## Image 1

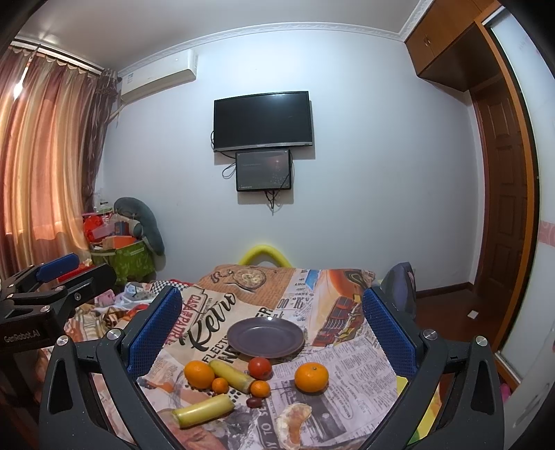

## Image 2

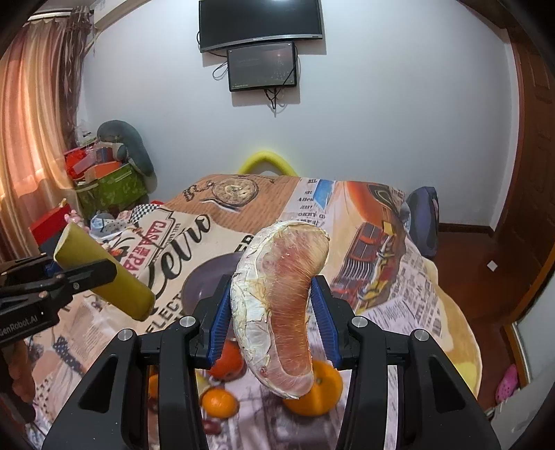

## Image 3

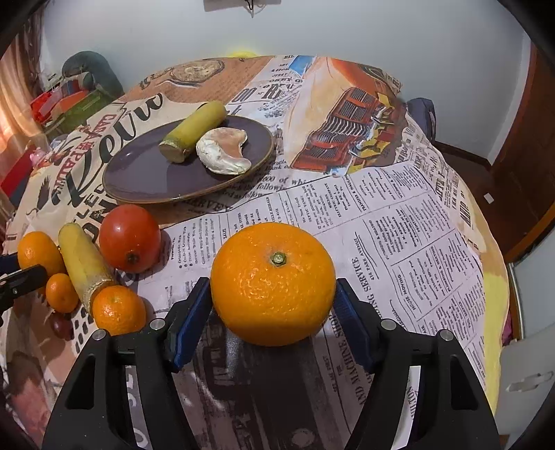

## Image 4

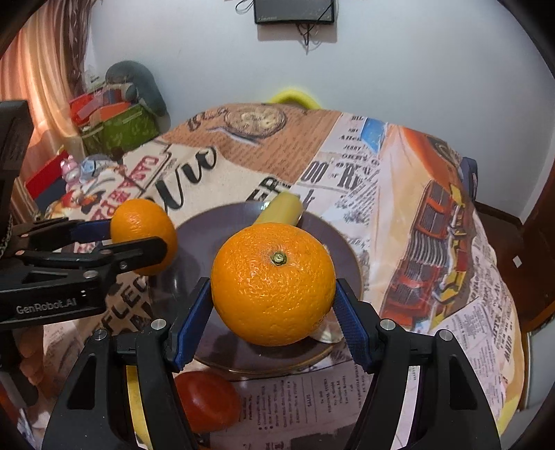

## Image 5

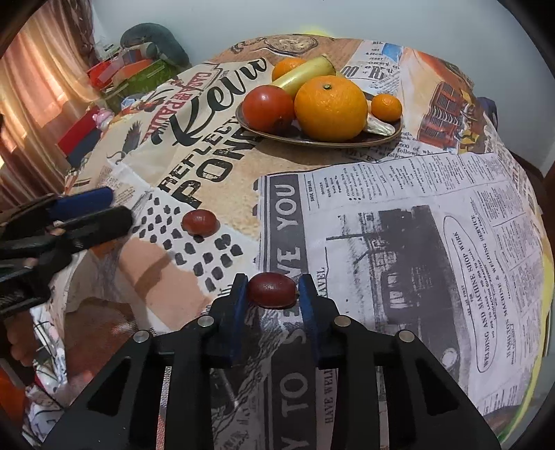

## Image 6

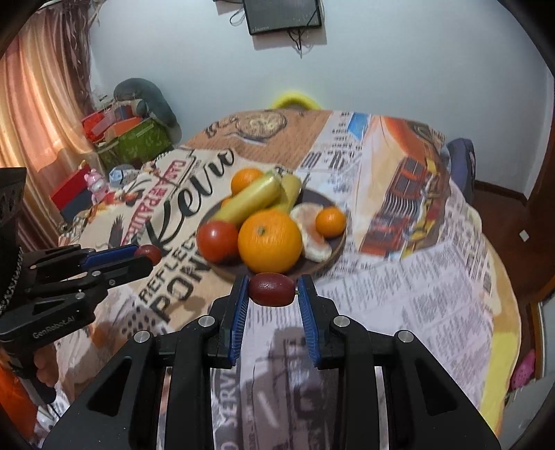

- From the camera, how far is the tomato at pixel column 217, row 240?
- 0.22 m.
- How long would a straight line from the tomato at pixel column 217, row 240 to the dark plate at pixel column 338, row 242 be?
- 0.14 m.
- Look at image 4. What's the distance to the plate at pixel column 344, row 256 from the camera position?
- 0.20 m.
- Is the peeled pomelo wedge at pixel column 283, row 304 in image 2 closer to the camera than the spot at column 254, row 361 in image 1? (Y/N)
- Y.
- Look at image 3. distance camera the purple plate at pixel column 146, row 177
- 0.20 m.
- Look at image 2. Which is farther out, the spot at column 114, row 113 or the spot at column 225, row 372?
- The spot at column 114, row 113.
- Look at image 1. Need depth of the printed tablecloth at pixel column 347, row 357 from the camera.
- 0.40 m.
